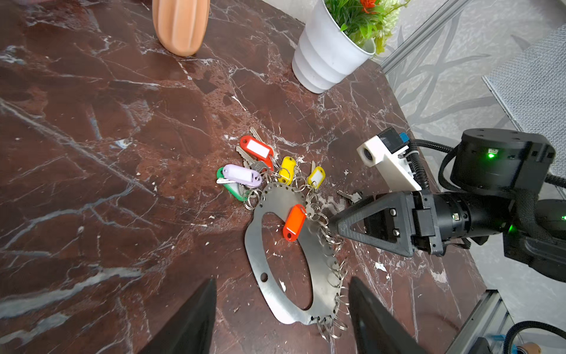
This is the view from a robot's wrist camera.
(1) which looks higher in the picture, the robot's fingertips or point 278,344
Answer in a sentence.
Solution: In the picture, the robot's fingertips appear higher than point 278,344.
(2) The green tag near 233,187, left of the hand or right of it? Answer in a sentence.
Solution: Horizontally, the green tag near 233,187 is offset from the gripper to the left.
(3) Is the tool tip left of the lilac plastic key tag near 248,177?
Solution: No
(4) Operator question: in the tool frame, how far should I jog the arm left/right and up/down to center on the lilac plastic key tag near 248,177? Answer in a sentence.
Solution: Move the gripper 3.9 cm to the left and 2.4 cm down.
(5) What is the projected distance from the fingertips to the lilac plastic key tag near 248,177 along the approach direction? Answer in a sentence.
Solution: The forward offset of the lilac plastic key tag near 248,177 from the gripper's fingertips along the gripper's pointing direction is 15.9 cm.
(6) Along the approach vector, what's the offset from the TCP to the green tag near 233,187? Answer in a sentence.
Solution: Only counting the approach direction, the green tag near 233,187 is forward of the fingertip plane by 14.7 cm.
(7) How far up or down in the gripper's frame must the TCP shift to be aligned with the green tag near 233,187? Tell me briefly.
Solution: Shift 3.0 cm down.
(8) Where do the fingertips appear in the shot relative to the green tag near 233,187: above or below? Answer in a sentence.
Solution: The fingertips appear below the green tag near 233,187 in the shot.
